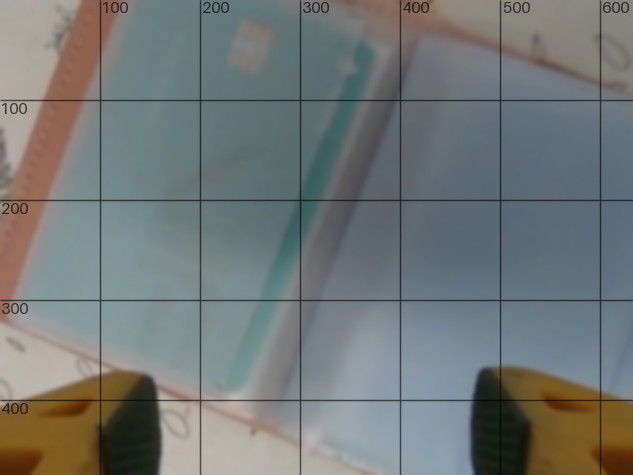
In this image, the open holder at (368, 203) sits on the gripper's right.
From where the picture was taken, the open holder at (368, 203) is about 6 inches away.
